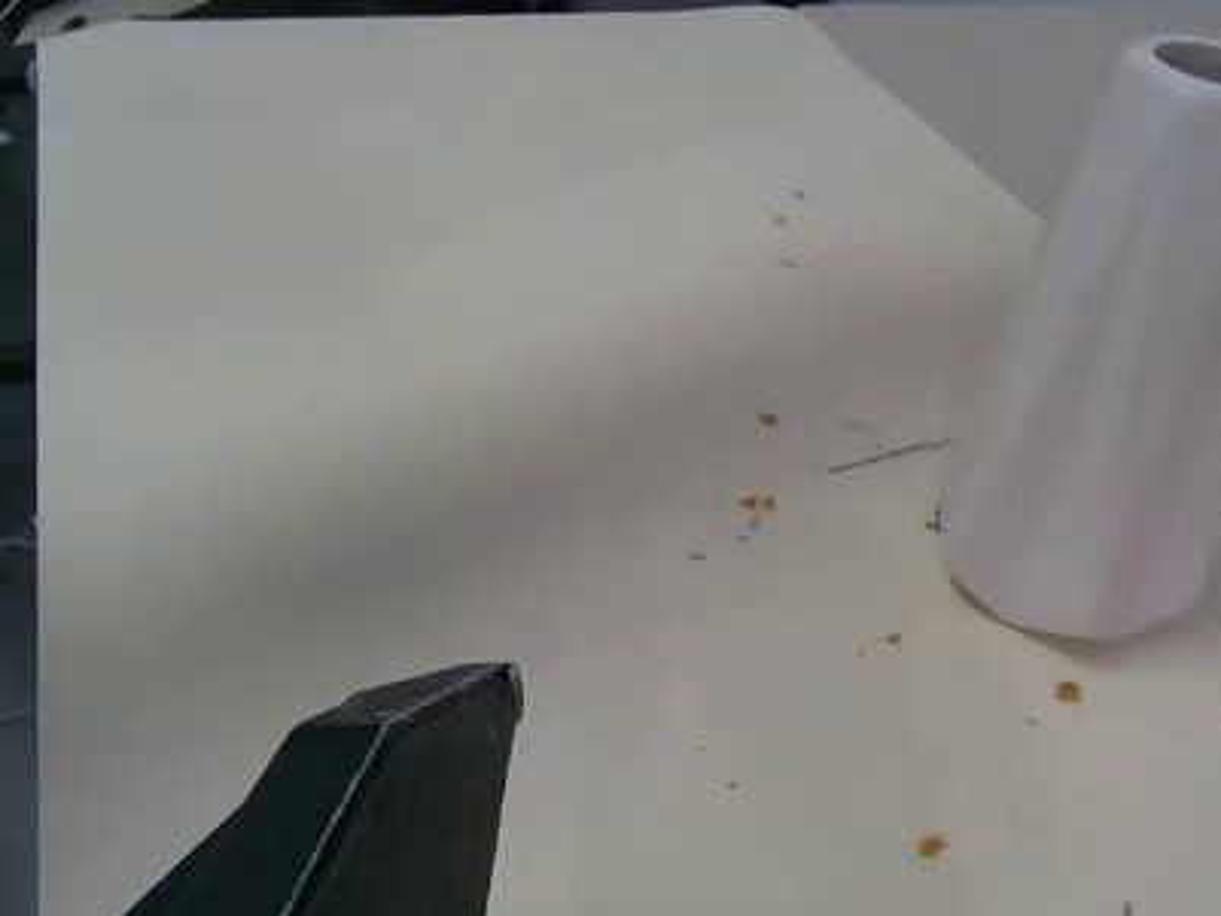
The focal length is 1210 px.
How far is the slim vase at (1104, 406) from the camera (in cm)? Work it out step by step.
Real size ≈ 14.9 cm
Endpoints: (1053, 633), (1189, 37)
Size in the image = √((1189 - 1053)² + (633 - 37)²) = 611 px
Depth = focal length × real size / size in the image = 1210 × 14.9 / 611 = 29.5 cm
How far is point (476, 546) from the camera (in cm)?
33.2
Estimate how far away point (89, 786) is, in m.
0.261
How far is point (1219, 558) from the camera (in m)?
0.373
